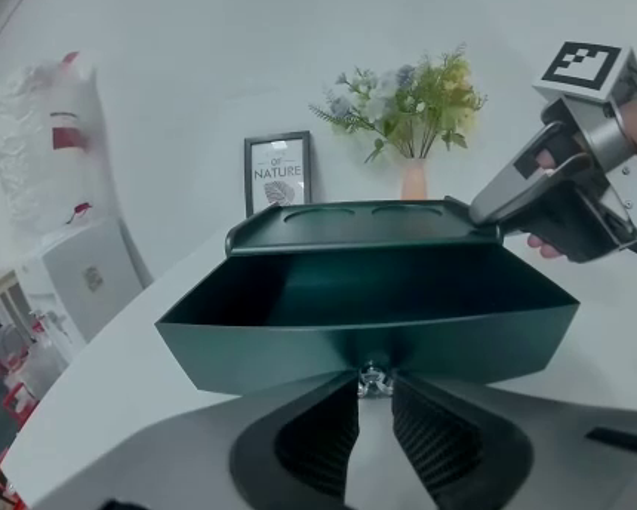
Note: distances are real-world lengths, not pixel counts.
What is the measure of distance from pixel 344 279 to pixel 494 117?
557 mm

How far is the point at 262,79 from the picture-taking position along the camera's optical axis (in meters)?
0.441

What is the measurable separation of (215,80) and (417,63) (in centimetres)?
46.2

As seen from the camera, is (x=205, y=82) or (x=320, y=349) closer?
(x=320, y=349)

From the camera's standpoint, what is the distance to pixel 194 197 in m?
0.574

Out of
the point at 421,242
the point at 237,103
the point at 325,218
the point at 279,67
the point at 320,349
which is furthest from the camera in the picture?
the point at 237,103

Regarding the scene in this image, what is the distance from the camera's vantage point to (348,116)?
1.220ft

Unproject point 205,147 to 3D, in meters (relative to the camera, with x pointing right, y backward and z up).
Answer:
(-0.287, -0.518, 0.261)

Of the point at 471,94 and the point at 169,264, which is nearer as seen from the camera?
the point at 471,94

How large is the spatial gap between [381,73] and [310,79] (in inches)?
6.13

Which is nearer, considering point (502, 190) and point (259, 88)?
point (502, 190)

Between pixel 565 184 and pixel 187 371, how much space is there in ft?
1.045

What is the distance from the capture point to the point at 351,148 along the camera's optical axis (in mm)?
479

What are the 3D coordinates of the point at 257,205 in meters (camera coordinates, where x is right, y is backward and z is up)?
(-0.140, -0.507, 0.111)

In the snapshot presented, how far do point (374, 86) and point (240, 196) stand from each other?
389 millimetres

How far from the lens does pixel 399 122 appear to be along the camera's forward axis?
33.2 centimetres

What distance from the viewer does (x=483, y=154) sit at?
1.406 ft

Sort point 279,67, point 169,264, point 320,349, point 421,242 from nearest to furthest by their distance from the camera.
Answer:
point 320,349, point 421,242, point 279,67, point 169,264

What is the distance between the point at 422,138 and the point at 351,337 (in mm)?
417

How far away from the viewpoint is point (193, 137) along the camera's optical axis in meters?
0.511

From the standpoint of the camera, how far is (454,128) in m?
0.317

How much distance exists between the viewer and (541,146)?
4.19 inches

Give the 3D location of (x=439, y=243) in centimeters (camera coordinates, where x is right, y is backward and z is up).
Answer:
(9.2, -15.6, 0.9)
